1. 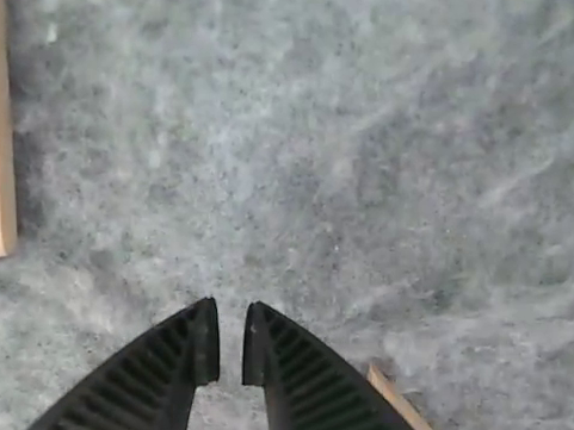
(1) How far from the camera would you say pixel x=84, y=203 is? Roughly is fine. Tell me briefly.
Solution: 0.13 meters, roughly.
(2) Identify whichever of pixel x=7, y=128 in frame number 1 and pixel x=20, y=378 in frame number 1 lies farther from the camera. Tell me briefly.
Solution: Pixel x=20, y=378 in frame number 1 is farther.
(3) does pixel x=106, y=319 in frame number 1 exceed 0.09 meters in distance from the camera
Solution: Yes.
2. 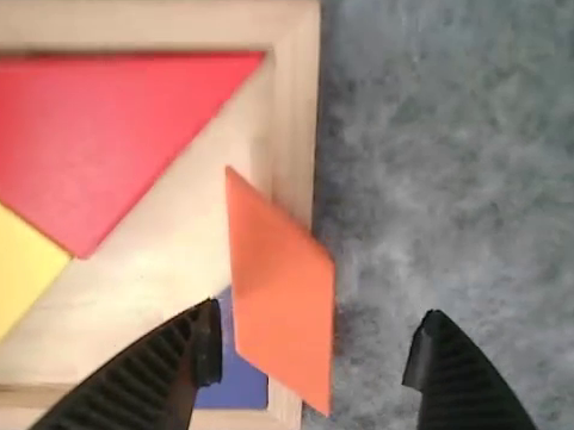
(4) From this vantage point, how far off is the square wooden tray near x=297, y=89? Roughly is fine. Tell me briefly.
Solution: Around 0.13 meters.
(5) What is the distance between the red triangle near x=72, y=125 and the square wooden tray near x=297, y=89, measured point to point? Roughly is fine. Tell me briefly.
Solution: ~0.05 meters
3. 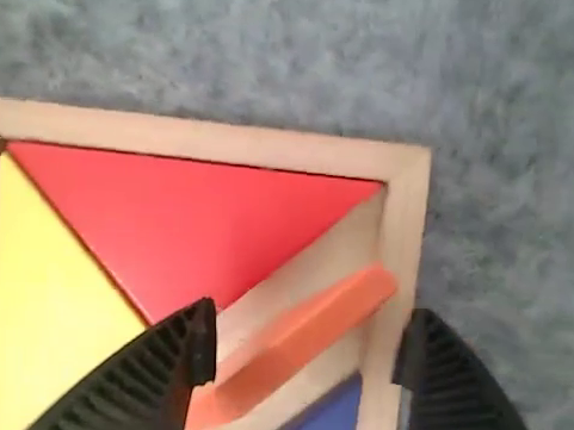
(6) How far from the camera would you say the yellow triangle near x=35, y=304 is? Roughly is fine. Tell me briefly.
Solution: Around 0.15 meters.
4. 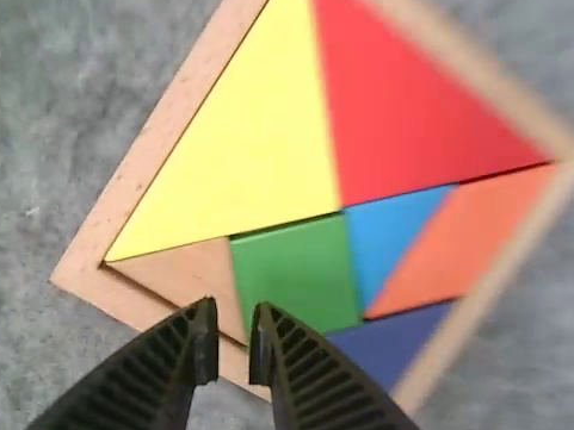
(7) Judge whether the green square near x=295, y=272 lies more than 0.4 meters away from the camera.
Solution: No.
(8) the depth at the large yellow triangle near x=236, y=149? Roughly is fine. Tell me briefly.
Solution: It's 0.17 meters away.
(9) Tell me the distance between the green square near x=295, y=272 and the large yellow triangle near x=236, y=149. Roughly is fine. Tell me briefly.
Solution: It comes to 0.05 meters.
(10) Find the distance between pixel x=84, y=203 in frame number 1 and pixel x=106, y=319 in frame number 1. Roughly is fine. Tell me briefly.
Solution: My estimate is 0.03 meters.
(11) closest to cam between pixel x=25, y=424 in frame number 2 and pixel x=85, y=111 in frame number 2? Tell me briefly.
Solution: Pixel x=85, y=111 in frame number 2, I think.
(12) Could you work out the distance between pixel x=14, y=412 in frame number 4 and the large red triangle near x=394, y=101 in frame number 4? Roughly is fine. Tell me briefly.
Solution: 0.16 meters
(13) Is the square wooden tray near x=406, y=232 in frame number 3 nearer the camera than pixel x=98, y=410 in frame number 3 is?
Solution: No.
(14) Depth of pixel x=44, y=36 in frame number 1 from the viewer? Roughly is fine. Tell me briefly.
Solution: Pixel x=44, y=36 in frame number 1 sits about 0.12 meters away.
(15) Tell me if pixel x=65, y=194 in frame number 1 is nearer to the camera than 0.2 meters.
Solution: Yes.
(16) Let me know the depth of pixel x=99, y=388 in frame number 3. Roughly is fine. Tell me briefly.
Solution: It's 0.09 meters away.
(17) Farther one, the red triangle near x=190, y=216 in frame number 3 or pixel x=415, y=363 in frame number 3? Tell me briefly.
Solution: the red triangle near x=190, y=216 in frame number 3
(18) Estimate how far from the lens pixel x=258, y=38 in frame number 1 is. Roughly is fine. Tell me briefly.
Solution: Depth: 0.13 meters.
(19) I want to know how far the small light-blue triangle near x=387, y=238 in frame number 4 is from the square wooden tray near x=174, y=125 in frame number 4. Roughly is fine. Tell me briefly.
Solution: Approximately 0.08 meters.
